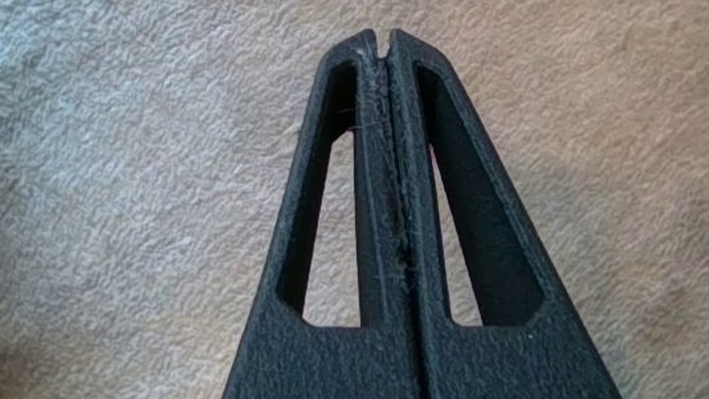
<question>Work out how far pixel (147, 186) is from the camera's viewpoint. Give it in mm. Leave out the unit.</question>
<answer>649</answer>
<question>How far into the scene is pixel (278, 43), counting from the camera (mm)? Leave out the unit.</question>
<answer>653</answer>
<question>Please determine how far apart pixel (612, 273) and pixel (147, 186) are. Give it in mm. Leave out the unit.</question>
<answer>359</answer>
<question>does the camera sit more than 1200 mm from pixel (612, 273)</question>
<answer>No.</answer>
<question>How far off is pixel (261, 53) from whoever took this picture (mm)? Leave out the unit.</question>
<answer>652</answer>
<question>Quick one: depth of pixel (104, 64) (mm)? Leave out the unit.</question>
<answer>642</answer>
<question>Please report the distance between the lens and pixel (541, 172). Give it in mm. Leave out the unit.</question>
<answer>673</answer>
<question>Find the distance between pixel (627, 130) and the camera. Give it in mm. Leave out the unit.</question>
<answer>677</answer>
